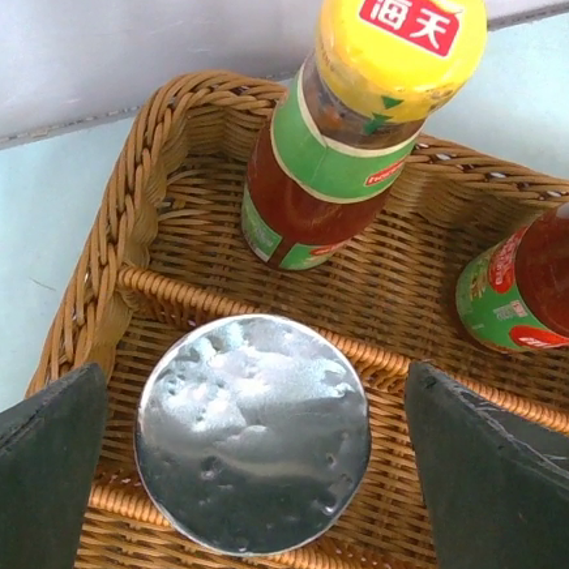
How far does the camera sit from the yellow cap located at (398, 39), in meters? 0.107 m
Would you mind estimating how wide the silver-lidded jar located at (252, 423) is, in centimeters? 5.5 cm
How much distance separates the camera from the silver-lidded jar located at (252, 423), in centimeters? 13.2 cm
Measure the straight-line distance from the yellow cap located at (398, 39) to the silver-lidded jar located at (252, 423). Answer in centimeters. 8.7 cm
